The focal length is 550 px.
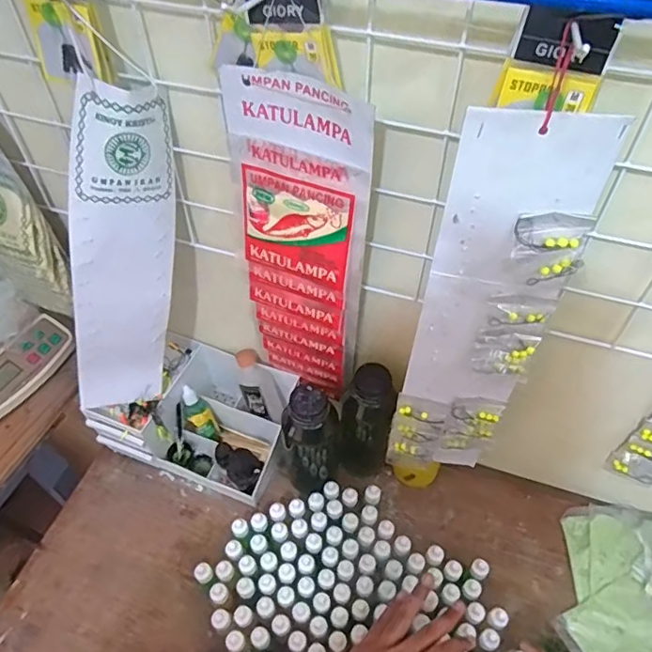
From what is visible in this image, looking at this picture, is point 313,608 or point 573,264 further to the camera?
point 313,608

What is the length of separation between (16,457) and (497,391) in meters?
0.548

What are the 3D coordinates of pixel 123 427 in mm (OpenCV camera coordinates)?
(-245, 123, 663)

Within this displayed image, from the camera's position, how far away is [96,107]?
16.19 inches

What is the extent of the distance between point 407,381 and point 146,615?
0.396 metres

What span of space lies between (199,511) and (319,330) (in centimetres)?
29.8

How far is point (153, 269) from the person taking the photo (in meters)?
0.533

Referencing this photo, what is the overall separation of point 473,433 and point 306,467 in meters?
0.204

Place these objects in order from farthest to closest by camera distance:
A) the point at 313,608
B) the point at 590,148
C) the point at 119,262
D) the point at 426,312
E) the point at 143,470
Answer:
the point at 143,470 → the point at 313,608 → the point at 119,262 → the point at 426,312 → the point at 590,148

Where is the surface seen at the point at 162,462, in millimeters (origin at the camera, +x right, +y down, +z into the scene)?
(-211, 176, 705)

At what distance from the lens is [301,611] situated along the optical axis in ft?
1.868

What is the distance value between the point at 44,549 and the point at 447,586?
46.7 centimetres

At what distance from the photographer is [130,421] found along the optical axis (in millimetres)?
660

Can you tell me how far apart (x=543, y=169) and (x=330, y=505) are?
1.459ft

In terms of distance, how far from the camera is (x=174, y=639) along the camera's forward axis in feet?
1.950

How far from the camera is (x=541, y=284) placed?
0.402 meters

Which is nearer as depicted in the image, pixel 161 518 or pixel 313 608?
pixel 313 608

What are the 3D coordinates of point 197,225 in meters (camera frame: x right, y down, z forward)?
(-0.126, -0.099, 0.539)

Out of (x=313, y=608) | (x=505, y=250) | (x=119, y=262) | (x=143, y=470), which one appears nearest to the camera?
(x=505, y=250)

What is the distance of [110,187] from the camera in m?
0.449

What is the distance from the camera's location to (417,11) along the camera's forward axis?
33.1cm

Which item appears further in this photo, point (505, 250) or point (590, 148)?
point (505, 250)

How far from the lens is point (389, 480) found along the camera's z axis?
703 millimetres
